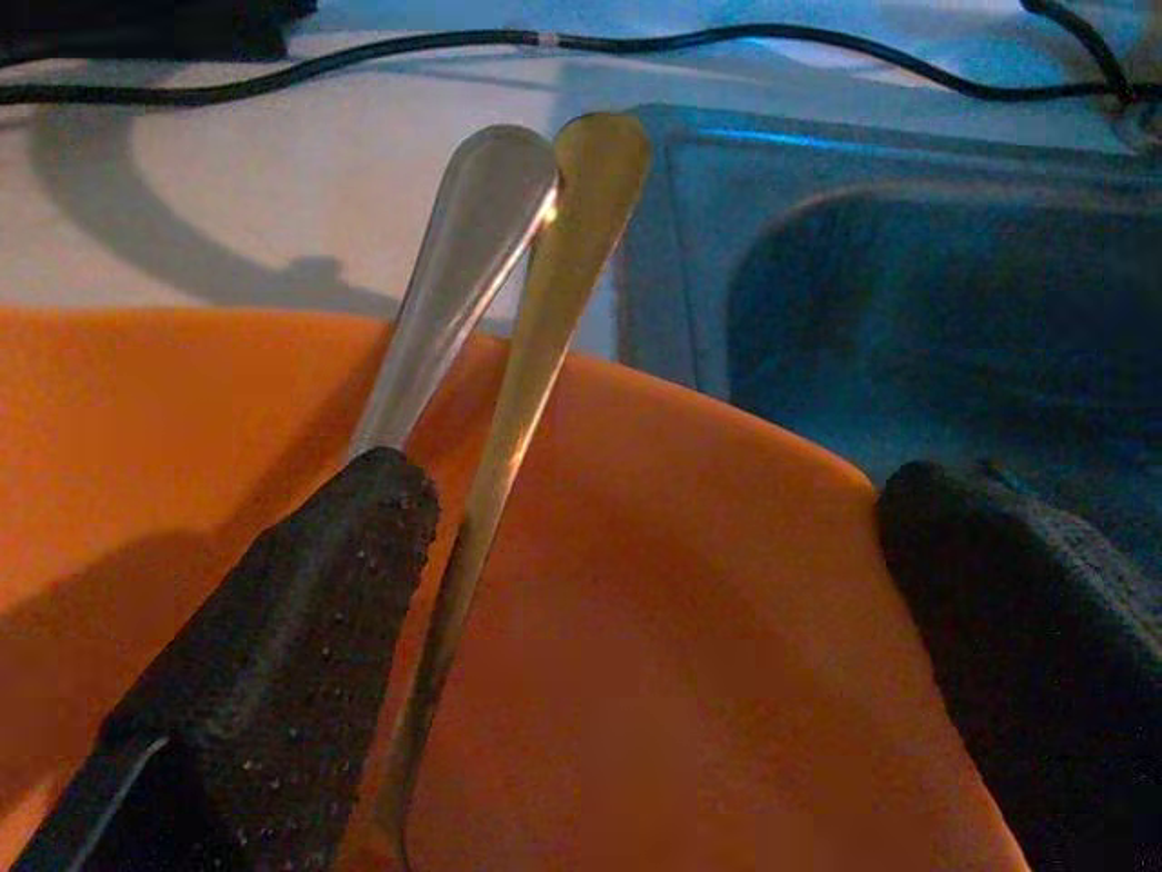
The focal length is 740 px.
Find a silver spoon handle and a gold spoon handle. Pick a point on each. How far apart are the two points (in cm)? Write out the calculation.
Silver spoon handle: pixel (458, 255), depth ≈ 11.0 cm
Gold spoon handle: pixel (547, 273), depth ≈ 10.9 cm
Offset across the image ≈ 1.4 cm
Depth offset = 11.0 − 10.9 = 0.1 cm
Distance = √(offset across the image² + depth offset²) = √(1.4² + 0.1²) = 1.4 cm
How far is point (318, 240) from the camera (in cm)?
24.6
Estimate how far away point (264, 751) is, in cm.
5.9
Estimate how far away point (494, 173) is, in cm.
11.3
